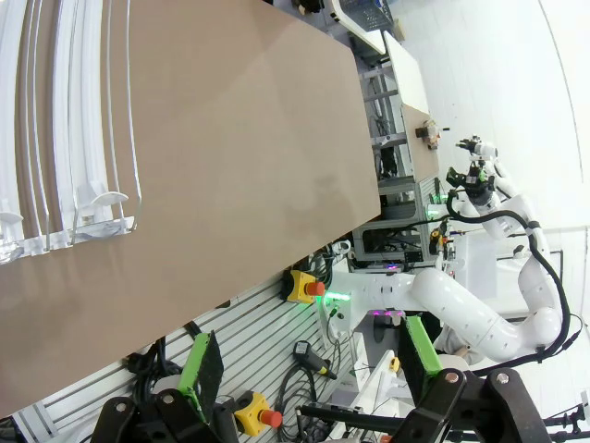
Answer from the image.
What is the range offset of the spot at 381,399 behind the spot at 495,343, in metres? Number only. 0.379
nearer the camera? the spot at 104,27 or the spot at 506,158 spot at 104,27
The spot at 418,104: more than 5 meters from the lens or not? No
